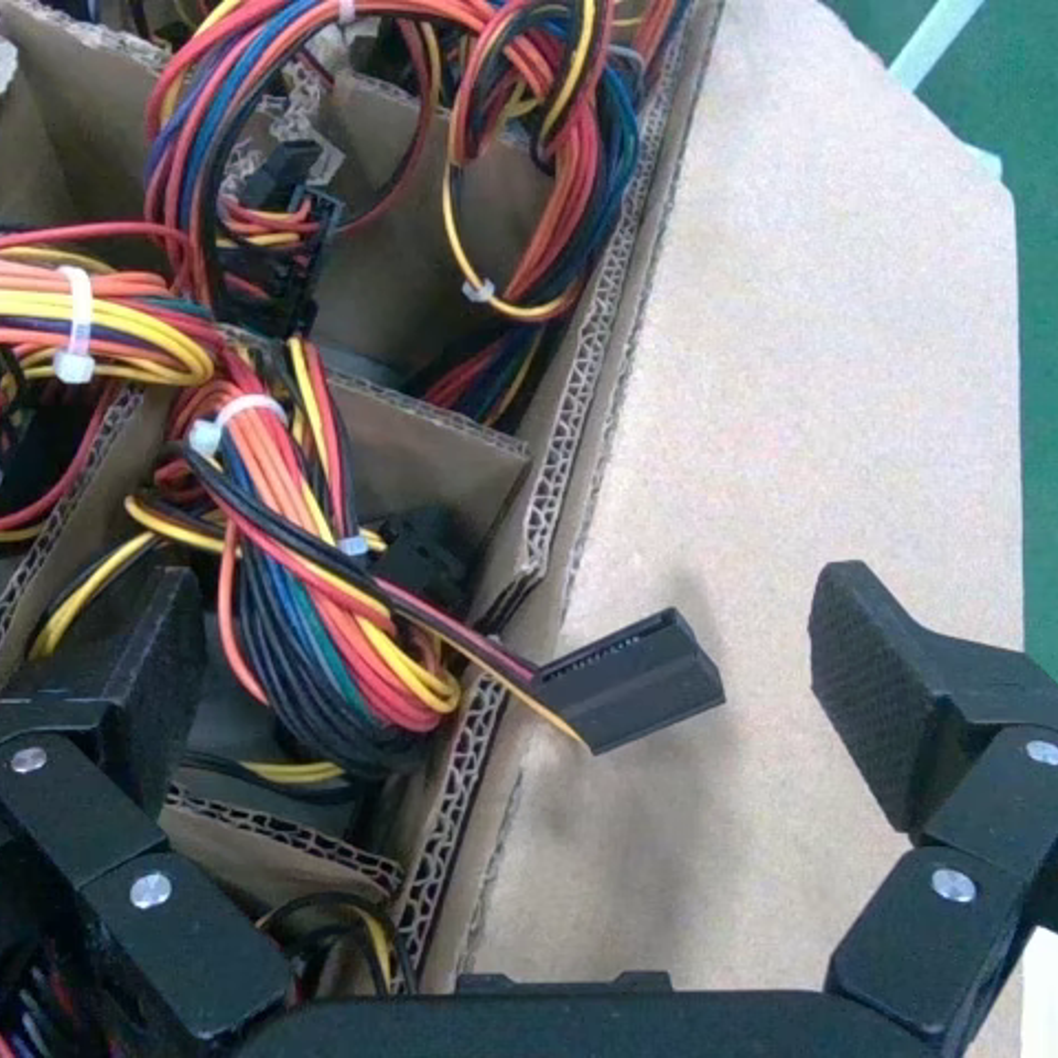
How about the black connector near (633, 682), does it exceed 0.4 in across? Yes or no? Yes
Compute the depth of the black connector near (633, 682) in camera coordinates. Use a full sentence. The black connector near (633, 682) lies at roughly 13.7 cm from the camera.
